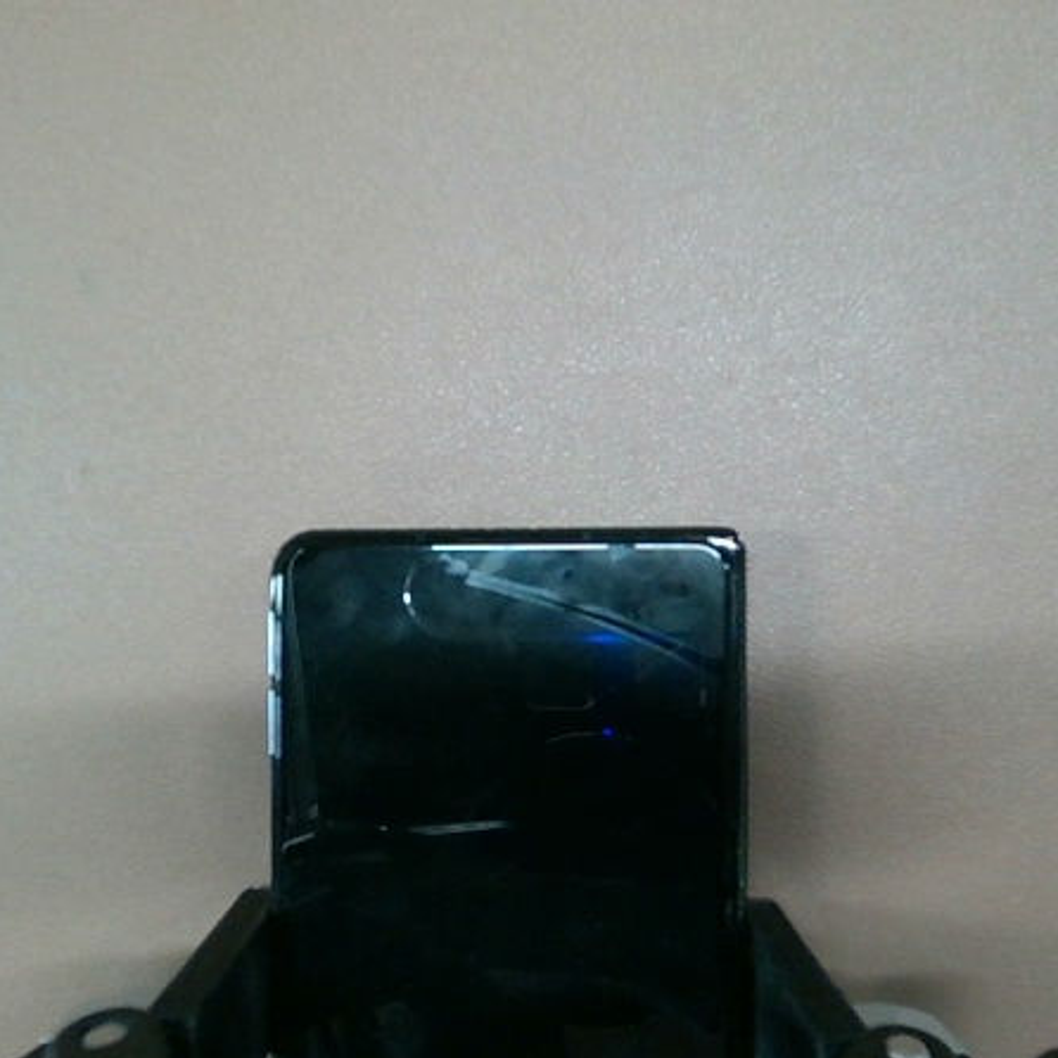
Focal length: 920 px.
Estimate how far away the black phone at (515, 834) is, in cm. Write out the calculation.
Physical size: about 6.9 cm
Edge pixels: (274, 836), (744, 833)
Size in pixels = sqrt((744 - 274)^2 + (836 - 833)^2) = 470 px
Distance = focal length * physical size / size in pixels = 920 * 6.9 / 470 = 13.5 cm
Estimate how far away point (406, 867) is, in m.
0.133
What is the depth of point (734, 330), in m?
0.143
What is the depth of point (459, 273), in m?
0.146
